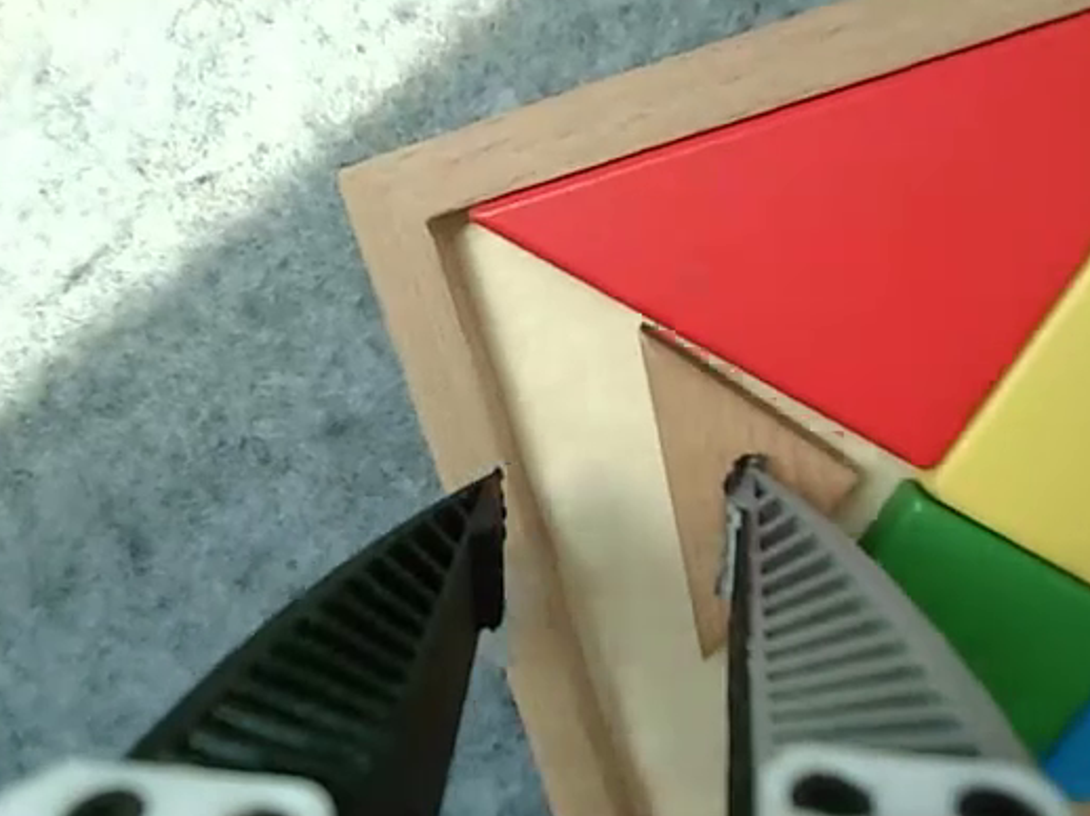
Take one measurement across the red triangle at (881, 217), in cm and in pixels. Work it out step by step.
Real span ≈ 4.4 cm
Opposite edges: (842, 92), (953, 441)
Span in pixels = √((953 − 842)² + (441 − 92)²) = 366 px
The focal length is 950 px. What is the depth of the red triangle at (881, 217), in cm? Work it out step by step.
Depth = focal length × real span ÷ span in pixels = 950 × 4.4 ÷ 366 = 11.4 cm
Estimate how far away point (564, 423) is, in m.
0.128
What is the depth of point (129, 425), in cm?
13.4
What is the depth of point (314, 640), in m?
0.098
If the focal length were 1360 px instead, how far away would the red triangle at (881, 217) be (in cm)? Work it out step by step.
Depth = focal length × real span ÷ span in pixels = 1360 × 4.4 ÷ 366 = 16.3 cm
